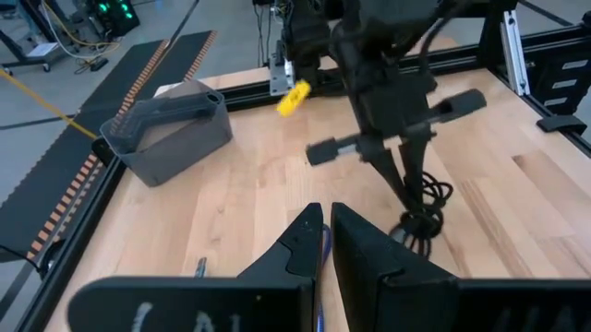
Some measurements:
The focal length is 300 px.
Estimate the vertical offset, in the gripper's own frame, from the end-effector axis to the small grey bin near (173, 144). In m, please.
down: 0.073 m
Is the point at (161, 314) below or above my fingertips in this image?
below
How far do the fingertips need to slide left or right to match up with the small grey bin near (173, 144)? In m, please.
left: 0.215 m
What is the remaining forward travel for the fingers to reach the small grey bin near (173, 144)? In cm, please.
~37.2 cm
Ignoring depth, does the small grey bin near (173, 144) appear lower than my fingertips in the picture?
no
